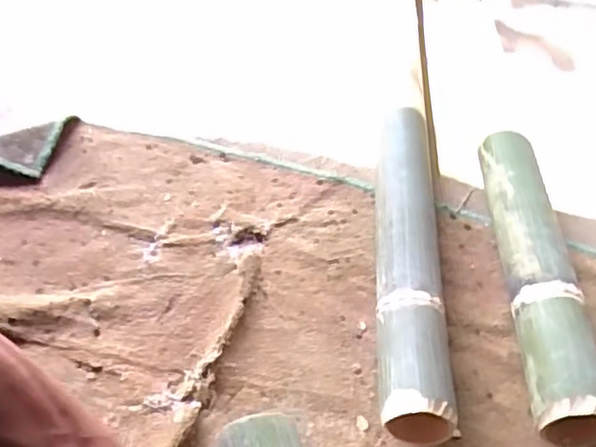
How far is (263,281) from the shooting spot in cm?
71.3

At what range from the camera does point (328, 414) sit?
0.617m

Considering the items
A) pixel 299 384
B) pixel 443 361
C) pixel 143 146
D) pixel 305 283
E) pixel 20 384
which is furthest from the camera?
pixel 143 146

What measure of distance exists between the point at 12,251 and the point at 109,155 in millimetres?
178

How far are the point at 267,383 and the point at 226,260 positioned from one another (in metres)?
0.159

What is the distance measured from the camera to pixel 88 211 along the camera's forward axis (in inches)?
30.09

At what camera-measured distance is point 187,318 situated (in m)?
0.683

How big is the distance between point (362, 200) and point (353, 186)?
0.96 inches

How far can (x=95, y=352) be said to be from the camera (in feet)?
2.139

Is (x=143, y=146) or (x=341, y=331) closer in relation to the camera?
(x=341, y=331)

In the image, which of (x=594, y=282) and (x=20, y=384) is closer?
(x=20, y=384)

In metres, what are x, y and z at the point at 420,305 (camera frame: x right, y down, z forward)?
(0.115, 0.077, 0.605)

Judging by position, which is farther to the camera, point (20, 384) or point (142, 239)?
point (142, 239)

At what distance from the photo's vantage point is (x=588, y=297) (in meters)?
0.716

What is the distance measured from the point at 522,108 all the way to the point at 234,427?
2.436 ft

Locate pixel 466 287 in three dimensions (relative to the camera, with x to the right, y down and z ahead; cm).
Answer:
(18.9, 7.2, 71.9)

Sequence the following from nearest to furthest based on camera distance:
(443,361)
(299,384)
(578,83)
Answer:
(443,361), (299,384), (578,83)

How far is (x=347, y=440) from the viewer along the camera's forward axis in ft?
1.971

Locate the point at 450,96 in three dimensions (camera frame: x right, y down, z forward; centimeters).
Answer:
(24.9, -20.7, 105.0)

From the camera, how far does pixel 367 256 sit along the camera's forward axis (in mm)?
743

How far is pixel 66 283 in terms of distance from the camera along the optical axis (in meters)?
0.706

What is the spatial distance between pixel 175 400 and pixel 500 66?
28.32 inches

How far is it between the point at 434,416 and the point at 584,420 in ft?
0.424
